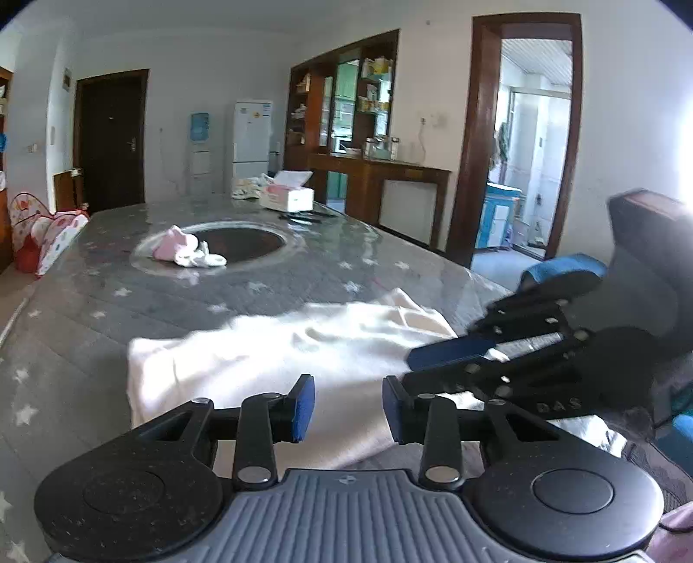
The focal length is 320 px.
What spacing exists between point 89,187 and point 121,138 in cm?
78.3

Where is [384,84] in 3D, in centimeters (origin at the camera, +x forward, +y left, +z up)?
(266.7, -35.7, 220.3)

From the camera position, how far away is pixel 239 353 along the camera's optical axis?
9.07 inches

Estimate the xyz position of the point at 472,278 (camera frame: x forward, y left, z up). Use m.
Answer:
(0.479, -0.193, 0.041)

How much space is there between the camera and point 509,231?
122.06 inches

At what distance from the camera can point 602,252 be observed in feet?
4.284

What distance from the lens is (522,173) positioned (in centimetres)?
328.0

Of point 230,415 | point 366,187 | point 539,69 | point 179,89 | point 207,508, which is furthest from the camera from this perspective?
point 179,89

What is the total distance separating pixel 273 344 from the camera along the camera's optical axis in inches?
9.75

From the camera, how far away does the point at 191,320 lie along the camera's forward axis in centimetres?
30.0

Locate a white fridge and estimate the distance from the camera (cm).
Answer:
(252, 134), 353.1 cm

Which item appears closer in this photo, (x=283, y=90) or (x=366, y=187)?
(x=366, y=187)

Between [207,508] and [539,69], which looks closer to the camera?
[207,508]

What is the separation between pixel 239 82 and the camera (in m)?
3.401

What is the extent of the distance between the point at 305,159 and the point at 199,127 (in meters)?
1.526

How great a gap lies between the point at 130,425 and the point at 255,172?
4170 mm

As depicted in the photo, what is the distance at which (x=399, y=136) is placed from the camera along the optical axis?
2.441 meters

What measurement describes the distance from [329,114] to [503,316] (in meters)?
4.316
